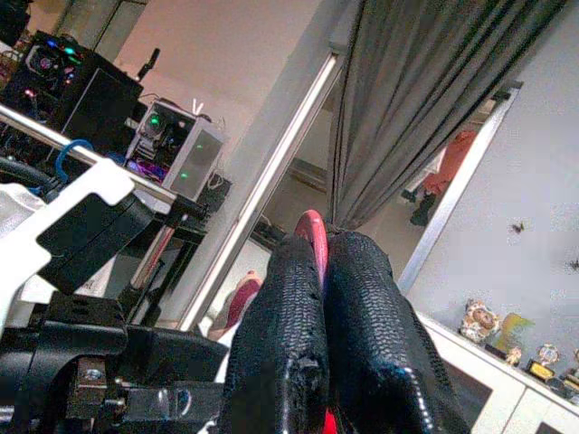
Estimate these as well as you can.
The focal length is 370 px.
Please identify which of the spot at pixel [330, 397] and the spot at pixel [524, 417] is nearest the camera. spot at pixel [330, 397]
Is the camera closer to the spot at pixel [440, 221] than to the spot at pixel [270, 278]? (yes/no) No.
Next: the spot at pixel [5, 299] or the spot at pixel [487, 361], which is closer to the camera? spot at pixel [5, 299]
